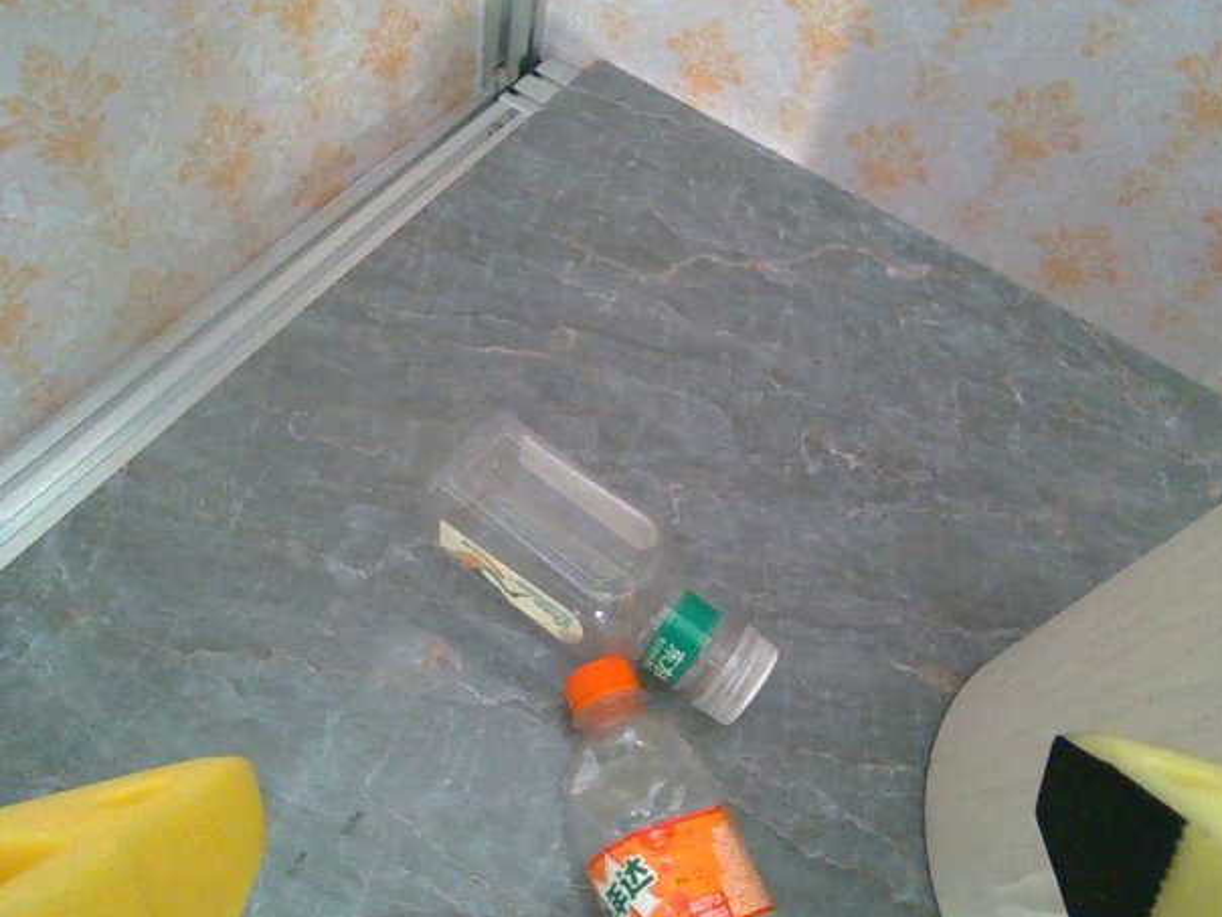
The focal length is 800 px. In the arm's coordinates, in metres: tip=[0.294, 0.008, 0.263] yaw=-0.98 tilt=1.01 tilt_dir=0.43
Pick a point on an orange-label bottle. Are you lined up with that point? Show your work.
Orange-label bottle: at (676, 885)
Where the gripper would land, going straight down: (494, 902)
Gap right in the image ≈ 0.057 m
Gap up in the image ≈ 0.003 m
Image right, in the arm's axes = (cos(yaw), sin(yaw)) = (cos(-0.98), sin(-0.98)) = (0.557, -0.830)
Image up, in the arm's axes = (-sin(yaw), cos(yaw)) = (0.830, 0.557)
Move = gap right × image right + gap up × image up = 0.057 × (0.557, -0.830) + 0.003 × (0.830, 0.557) = (0.034, -0.046) m
New position = tip + move = (0.294, 0.008) + (0.034, -0.046) = (0.328, -0.038) m
Distance to move = √(0.034² + (-0.046)²) = 0.057 m
Lined up (within 0.02 m)? 0.057 ≥ 0.02, so no
